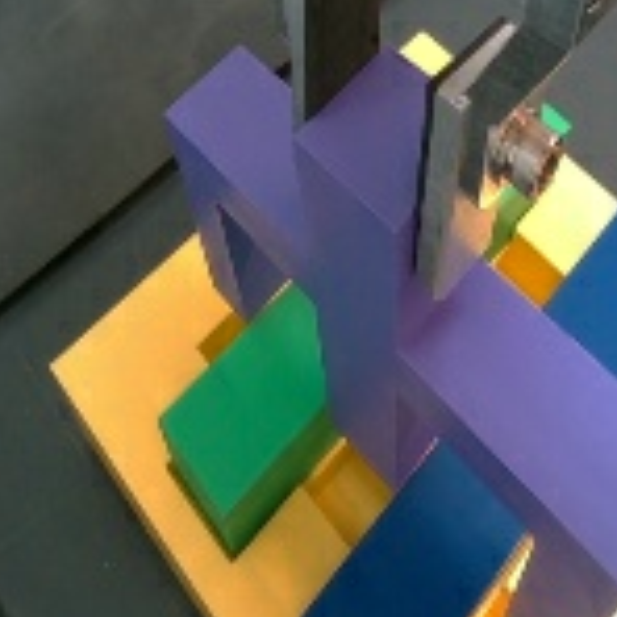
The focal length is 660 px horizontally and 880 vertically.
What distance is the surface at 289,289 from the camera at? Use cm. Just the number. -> 25.1
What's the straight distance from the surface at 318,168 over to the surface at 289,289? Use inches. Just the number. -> 4.2
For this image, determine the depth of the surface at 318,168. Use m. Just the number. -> 0.146
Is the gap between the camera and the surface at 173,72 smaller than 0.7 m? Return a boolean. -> true
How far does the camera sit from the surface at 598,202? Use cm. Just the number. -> 30.4
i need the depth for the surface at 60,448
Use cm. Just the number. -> 31.3
